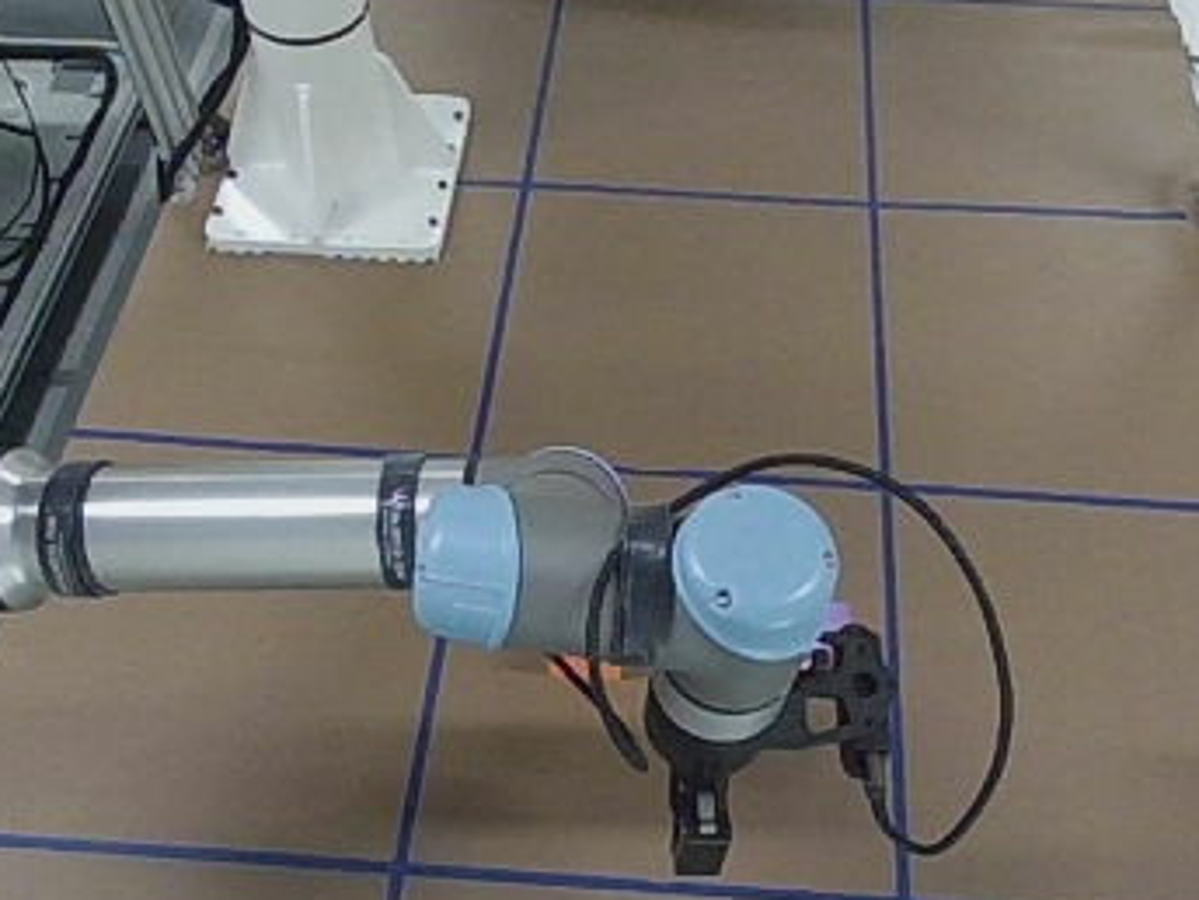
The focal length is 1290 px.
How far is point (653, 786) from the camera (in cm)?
106.0
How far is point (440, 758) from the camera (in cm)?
107.5
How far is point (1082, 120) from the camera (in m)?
1.55
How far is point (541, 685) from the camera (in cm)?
111.0
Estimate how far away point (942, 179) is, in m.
1.50
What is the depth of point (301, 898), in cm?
100.5
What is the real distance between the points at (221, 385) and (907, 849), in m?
0.80
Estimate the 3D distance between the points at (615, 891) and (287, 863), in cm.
26.1
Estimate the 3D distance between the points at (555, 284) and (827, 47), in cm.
53.2
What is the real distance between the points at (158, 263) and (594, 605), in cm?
100.8
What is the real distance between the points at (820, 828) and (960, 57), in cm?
104.6
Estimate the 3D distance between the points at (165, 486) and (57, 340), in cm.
191.7
